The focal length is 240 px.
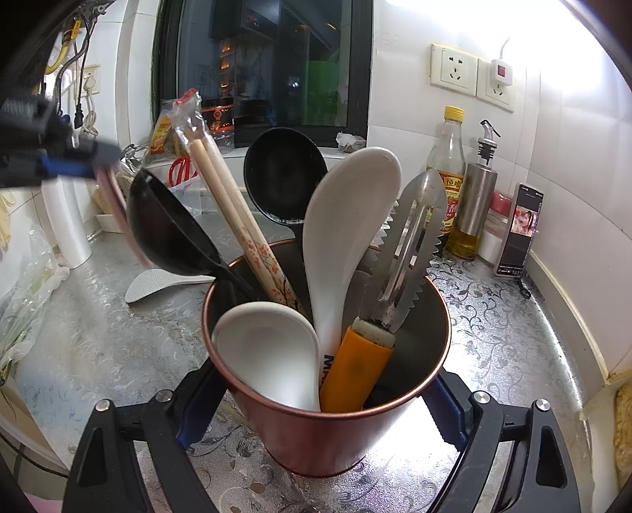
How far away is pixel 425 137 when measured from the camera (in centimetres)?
35.3

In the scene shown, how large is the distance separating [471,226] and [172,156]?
0.68 m

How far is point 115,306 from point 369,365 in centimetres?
35.2

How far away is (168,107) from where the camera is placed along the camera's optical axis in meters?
0.47

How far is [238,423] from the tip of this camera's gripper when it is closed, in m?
0.12

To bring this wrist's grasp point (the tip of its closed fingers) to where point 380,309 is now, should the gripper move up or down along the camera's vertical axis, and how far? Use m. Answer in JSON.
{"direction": "up", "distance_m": 0.022}

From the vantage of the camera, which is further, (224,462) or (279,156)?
(224,462)

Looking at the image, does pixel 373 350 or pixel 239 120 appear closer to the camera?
pixel 373 350

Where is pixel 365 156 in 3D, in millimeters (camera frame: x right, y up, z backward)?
(17, 44, -82)

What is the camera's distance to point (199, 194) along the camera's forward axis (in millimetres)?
469

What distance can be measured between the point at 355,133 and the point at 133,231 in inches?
20.02

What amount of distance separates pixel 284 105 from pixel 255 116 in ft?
0.26

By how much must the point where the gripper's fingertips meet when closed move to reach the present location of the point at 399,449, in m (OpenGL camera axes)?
(0.062, -0.102, -0.023)

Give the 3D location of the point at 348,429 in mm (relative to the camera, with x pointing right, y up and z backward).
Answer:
(9, -48, -66)

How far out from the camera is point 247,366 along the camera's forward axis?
0.278 ft

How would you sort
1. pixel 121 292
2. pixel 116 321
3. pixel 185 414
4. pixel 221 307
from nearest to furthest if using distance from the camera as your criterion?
pixel 185 414 < pixel 221 307 < pixel 116 321 < pixel 121 292

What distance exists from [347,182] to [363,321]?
0.191 feet

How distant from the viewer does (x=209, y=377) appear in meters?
0.08

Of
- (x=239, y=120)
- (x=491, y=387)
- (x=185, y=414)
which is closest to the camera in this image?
(x=185, y=414)

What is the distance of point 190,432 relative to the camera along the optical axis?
6.2 cm

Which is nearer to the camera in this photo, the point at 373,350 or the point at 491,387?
the point at 373,350

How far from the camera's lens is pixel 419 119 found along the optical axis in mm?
337

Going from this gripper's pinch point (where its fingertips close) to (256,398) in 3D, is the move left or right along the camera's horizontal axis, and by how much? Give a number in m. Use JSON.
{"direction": "left", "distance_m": 0.019}

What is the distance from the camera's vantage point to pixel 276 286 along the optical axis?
0.11m

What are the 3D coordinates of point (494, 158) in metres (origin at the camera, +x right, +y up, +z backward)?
(0.331, 0.225, -0.336)

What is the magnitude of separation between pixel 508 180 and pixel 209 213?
2.103 ft

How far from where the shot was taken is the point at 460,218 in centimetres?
36.5
